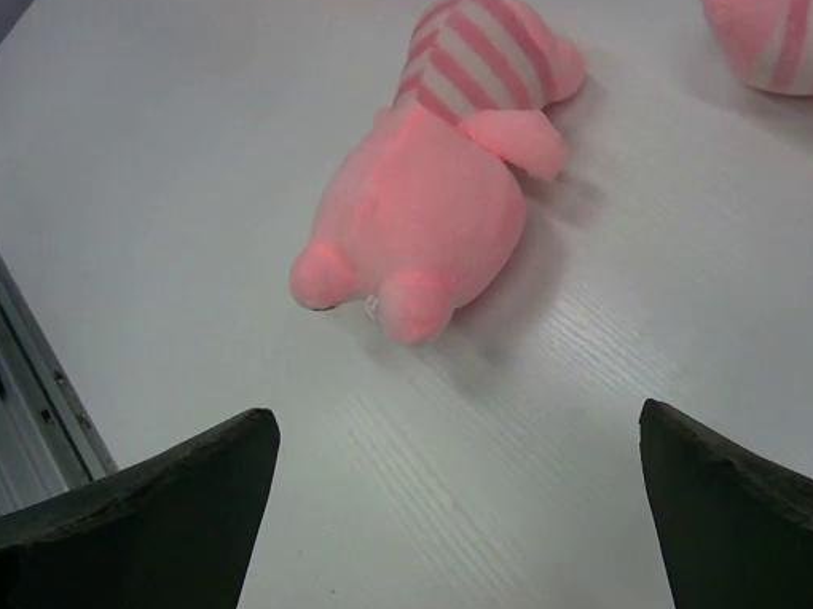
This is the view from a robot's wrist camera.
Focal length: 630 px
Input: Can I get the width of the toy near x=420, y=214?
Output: Approximately 0.094 m.
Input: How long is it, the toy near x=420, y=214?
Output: Approximately 0.173 m.
